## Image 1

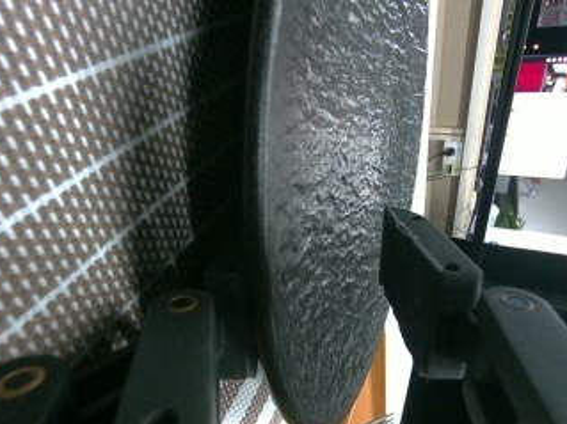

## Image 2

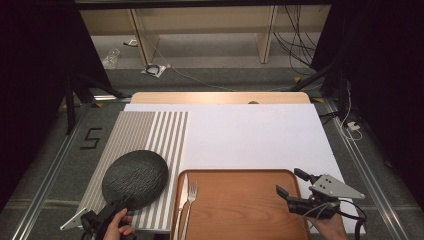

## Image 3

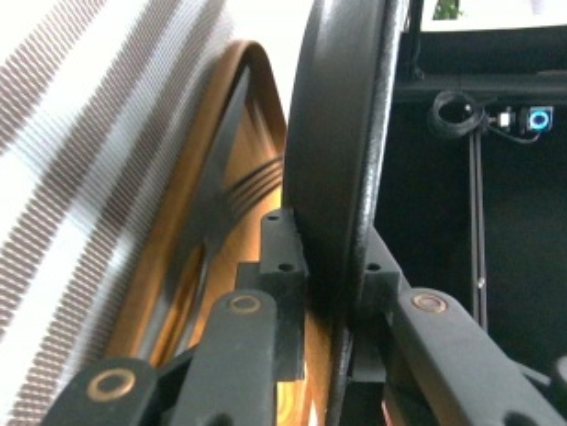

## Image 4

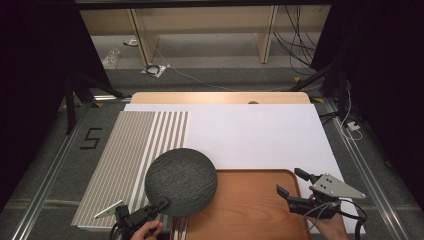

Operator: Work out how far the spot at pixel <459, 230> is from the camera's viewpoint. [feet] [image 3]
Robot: 4.5 ft.
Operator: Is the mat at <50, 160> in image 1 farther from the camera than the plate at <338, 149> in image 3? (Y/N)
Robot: N.
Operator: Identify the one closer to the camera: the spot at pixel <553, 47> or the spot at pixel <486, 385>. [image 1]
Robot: The spot at pixel <486, 385>.
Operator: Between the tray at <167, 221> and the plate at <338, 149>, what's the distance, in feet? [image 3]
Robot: 0.3 ft.
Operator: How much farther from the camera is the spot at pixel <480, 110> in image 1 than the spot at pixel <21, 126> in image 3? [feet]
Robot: 4.9 ft.
